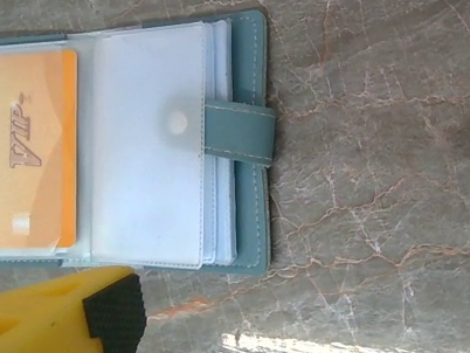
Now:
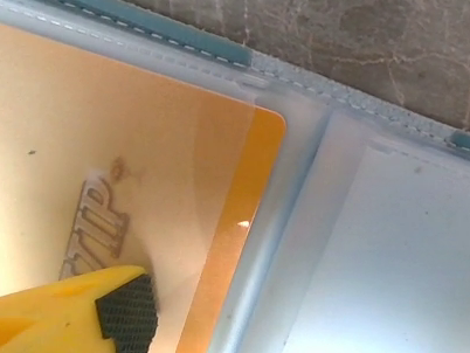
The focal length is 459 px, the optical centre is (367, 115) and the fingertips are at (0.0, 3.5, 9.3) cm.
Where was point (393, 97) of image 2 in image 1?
[137, 22]
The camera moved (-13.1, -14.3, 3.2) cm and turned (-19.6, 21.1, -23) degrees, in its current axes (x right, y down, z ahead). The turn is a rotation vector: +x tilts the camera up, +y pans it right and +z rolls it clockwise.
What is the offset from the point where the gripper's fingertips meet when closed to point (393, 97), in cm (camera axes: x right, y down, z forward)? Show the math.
Same point in image 1: (137, 22)
Lens distortion: small
Without the rotation = (137, 22) rotated by (19.6, -21.1, 23) degrees = (-89, -418)
Shift in y = -418 - 97 = -515 px
Pixels from centre = -418 - 115 = -533 px
Depth = (focal length * move down - pixels from centre * move ahead) / shift = (459 * (-14.3) - (-533) * 3.2) / (-515) = (-6563.7 - (-1705.6)) / (-515) = -4858.1 / (-515) = 9.4 cm
Right of the camera = (x - centre x) * depth / focal length = (393 - 367) * 9.4 / 459 = 0.5 cm
Down from the camera = (y - centre y) * depth / focal length = (97 - 115) * 9.4 / 459 = -0.4 cm
From the fingertips = (right, down, depth) - fingertips = (0.5, -0.4, 9.4) - (0.0, 3.5, 9.3) = (0.5, -3.9, 0.1) cm
Would the fingertips close on that exact spot? no
